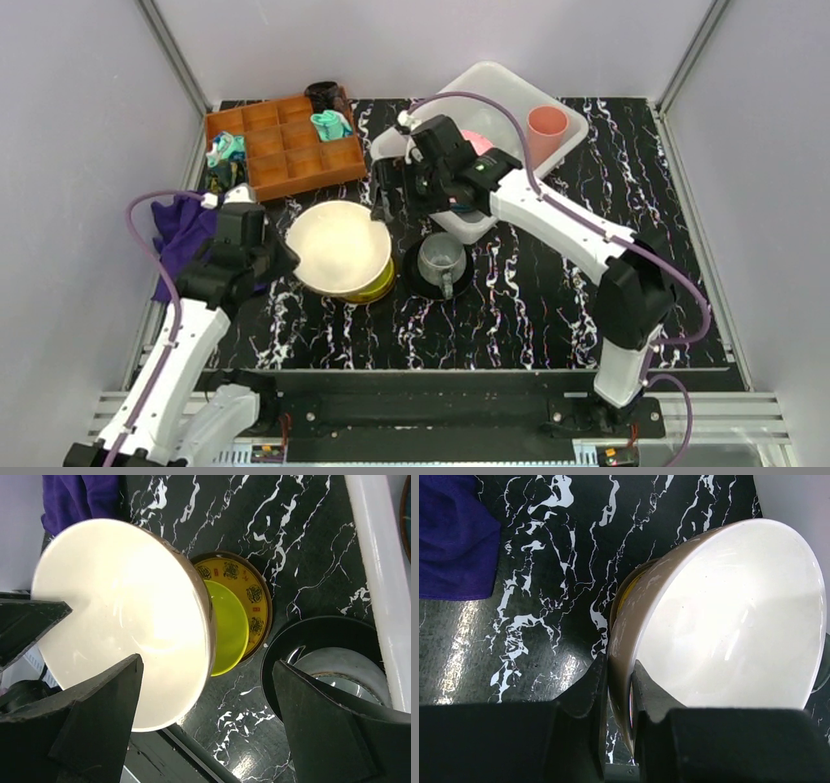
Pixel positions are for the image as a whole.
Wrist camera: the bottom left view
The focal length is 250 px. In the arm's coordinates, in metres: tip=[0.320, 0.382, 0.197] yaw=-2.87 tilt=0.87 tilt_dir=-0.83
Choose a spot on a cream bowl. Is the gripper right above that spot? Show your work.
Cream bowl: pixel (122, 616)
Going straight down, the gripper lands at: (276, 631)
Gap right in the picture: about -0.137 m
Gap up in the picture: about 0.023 m
Picture right, in the arm's axes = (cos(yaw), sin(yaw)) = (cos(-2.87), sin(-2.87)) = (-0.963, -0.268)
Picture up, in the arm's axes = (-sin(yaw), cos(yaw)) = (0.268, -0.963)
Move = gap right * picture right + gap up * picture up = -0.137 * (-0.963, -0.268) + 0.023 * (0.268, -0.963) = (0.138, 0.015) m
Target = tip + move = (0.320, 0.382) + (0.138, 0.015) = (0.458, 0.397) m
Length of the move = sqrt(0.138^2 + 0.015^2) = 0.139 m
Lined up (within 0.02 m)? 0.139 >= 0.02, so no
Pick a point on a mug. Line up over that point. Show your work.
Mug: pixel (347, 667)
Going straight down, the gripper lands at: (276, 631)
Gap right in the picture: about 0.076 m
Gap up in the picture: about -0.018 m
Picture right, in the arm's axes = (cos(yaw), sin(yaw)) = (cos(-2.87), sin(-2.87)) = (-0.963, -0.268)
Picture up, in the arm's axes = (-sin(yaw), cos(yaw)) = (0.268, -0.963)
Move = gap right * picture right + gap up * picture up = 0.076 * (-0.963, -0.268) + (-0.018) * (0.268, -0.963) = (-0.078, -0.003) m
Target = tip + move = (0.320, 0.382) + (-0.078, -0.003) = (0.242, 0.379) m
Length of the move = sqrt((-0.078)^2 + (-0.003)^2) = 0.078 m
Lined up already (within 0.02 m)? 0.078 >= 0.02, so no
